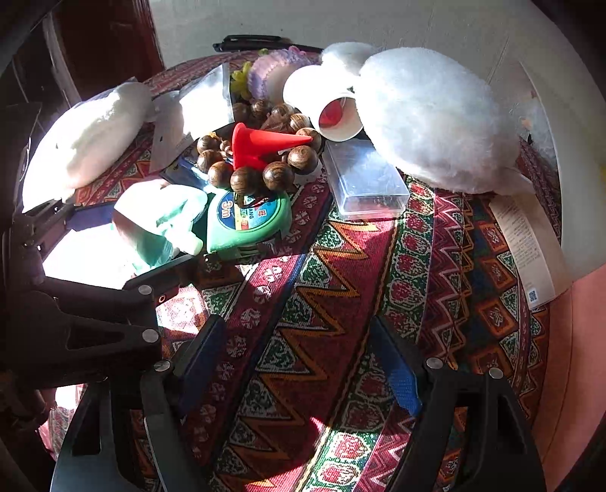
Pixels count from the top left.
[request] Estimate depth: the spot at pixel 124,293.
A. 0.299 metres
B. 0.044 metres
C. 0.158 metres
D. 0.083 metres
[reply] D. 0.083 metres
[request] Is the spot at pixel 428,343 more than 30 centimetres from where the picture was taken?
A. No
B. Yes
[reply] A. No
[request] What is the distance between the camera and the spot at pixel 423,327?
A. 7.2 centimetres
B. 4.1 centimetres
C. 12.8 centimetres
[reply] C. 12.8 centimetres
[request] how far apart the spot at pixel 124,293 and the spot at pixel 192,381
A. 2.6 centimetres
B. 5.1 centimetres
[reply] B. 5.1 centimetres
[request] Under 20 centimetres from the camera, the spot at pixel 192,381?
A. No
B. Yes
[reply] B. Yes
